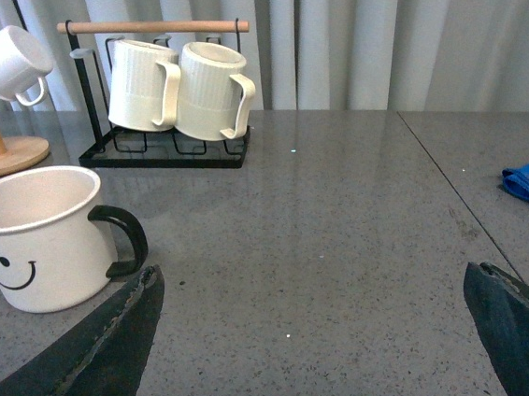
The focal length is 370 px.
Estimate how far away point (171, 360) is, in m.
0.253
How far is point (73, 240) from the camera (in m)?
0.267
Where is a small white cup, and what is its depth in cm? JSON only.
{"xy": [146, 73], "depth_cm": 43.3}
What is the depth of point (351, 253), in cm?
34.7
